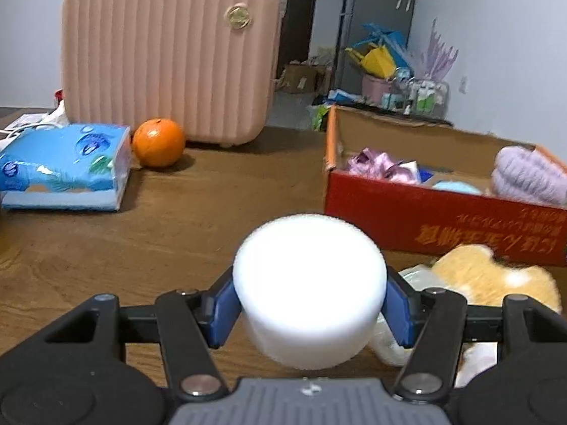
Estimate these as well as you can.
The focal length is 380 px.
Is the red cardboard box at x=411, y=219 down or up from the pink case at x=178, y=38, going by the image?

down

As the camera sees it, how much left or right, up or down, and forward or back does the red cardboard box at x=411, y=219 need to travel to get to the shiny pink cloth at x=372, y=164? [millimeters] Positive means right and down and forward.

-23, -51, 82

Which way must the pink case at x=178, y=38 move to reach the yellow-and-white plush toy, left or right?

right

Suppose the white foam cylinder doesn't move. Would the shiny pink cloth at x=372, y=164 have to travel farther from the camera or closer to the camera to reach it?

closer

